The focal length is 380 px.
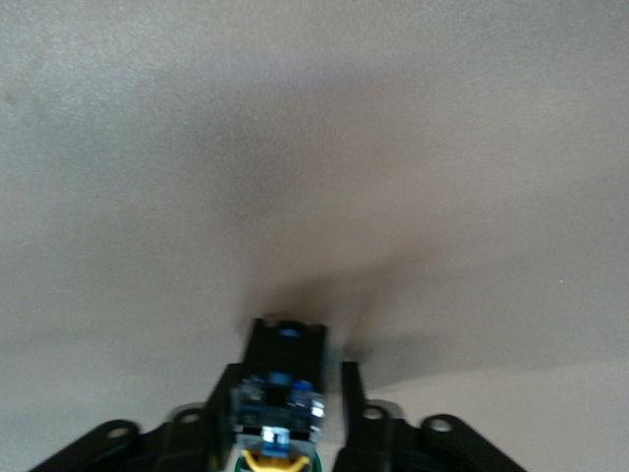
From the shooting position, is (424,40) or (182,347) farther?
(182,347)

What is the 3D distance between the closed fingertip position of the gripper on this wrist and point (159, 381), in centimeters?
6.1

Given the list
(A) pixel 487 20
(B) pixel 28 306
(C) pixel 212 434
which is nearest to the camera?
(A) pixel 487 20

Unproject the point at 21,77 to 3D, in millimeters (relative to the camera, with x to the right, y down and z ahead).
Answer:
(-87, -48, 111)

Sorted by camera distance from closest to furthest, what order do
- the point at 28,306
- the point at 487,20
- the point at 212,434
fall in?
the point at 487,20
the point at 212,434
the point at 28,306

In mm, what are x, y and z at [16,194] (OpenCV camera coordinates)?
(-104, -16, 130)

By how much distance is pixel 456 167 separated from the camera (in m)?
0.114

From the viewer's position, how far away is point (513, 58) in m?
0.099

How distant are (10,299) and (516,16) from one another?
0.201 meters

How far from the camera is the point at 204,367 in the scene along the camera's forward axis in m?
0.164

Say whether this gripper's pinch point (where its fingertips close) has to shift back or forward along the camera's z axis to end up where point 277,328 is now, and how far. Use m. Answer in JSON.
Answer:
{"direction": "back", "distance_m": 0.023}

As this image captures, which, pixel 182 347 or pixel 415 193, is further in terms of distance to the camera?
pixel 182 347

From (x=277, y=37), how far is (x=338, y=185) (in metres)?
0.045

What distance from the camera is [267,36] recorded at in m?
0.101

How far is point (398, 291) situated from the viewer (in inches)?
5.41

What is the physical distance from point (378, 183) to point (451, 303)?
0.177ft

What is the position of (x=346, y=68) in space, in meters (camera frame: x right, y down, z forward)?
(0.008, -0.047, 0.103)

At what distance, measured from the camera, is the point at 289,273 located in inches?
5.41

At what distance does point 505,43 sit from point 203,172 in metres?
0.093

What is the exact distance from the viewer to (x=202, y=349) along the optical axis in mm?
159

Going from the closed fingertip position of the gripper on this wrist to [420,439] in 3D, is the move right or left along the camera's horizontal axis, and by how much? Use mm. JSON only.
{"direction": "right", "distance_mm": 40}

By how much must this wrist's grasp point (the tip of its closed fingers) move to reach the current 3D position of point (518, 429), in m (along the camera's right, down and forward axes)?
(0.100, 0.022, 0.004)

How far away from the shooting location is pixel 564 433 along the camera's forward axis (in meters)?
0.167

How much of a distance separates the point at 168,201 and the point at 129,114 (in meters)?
0.029

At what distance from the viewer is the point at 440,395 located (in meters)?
0.162

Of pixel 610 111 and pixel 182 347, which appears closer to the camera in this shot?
pixel 610 111

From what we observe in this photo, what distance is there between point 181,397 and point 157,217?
0.092 meters
